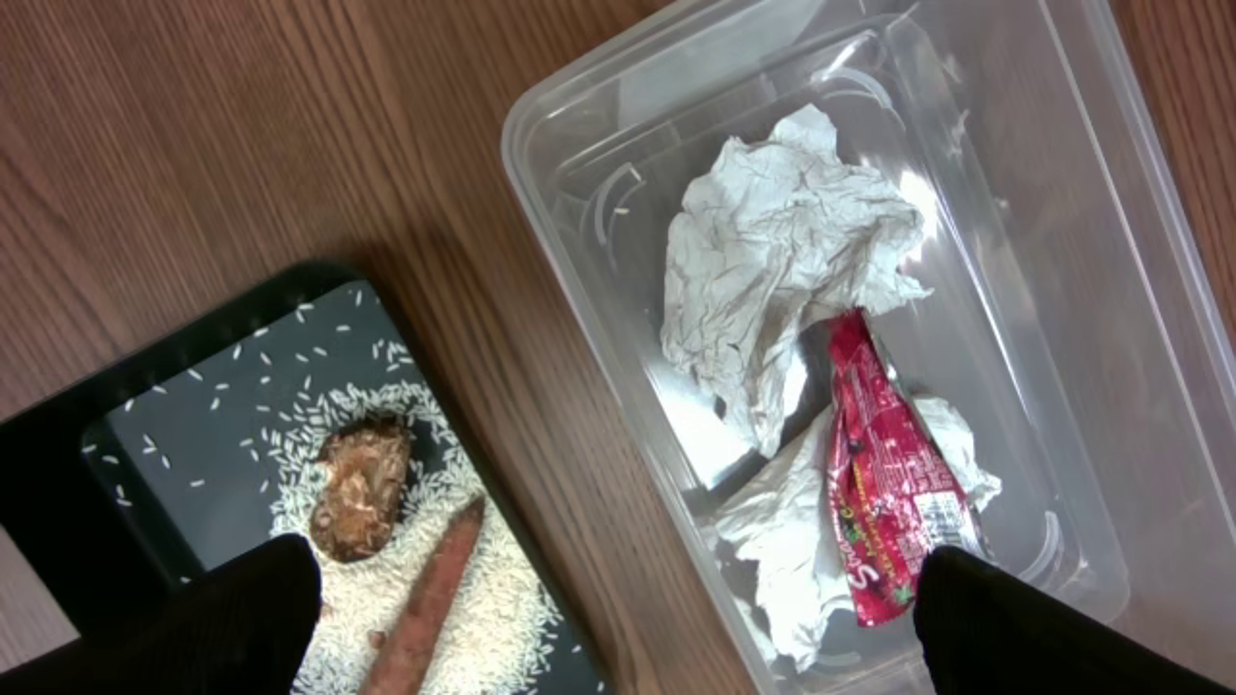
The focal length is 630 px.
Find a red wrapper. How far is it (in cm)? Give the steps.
Position in the image: (898, 504)
Opposite edges: (828, 477), (936, 450)
Span in pixels = sqrt((936 - 828)^2 + (477 - 450)^2) = 111 px
Actual span: about 4.7 cm
Distance = focal length * actual span / span in pixels = 630 * 4.7 / 111 = 26.7 cm
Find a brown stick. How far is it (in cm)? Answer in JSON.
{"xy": [406, 657], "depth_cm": 28.7}
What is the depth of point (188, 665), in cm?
6.8
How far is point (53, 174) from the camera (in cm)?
28.3
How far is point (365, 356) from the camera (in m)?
0.294
